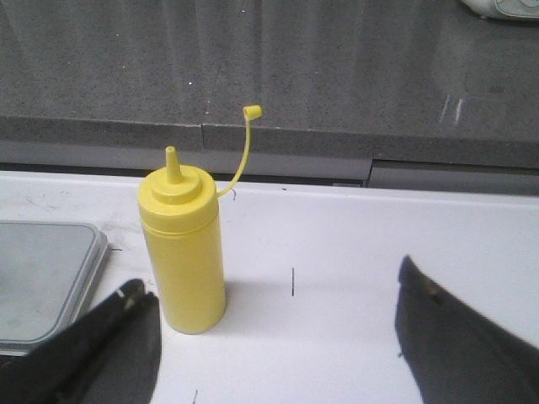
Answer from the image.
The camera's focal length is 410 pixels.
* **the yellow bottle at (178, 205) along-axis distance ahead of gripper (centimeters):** 18.3
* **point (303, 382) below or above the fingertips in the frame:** below
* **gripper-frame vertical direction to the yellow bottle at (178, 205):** down
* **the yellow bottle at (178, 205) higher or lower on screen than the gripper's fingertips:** higher
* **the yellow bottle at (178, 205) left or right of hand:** left
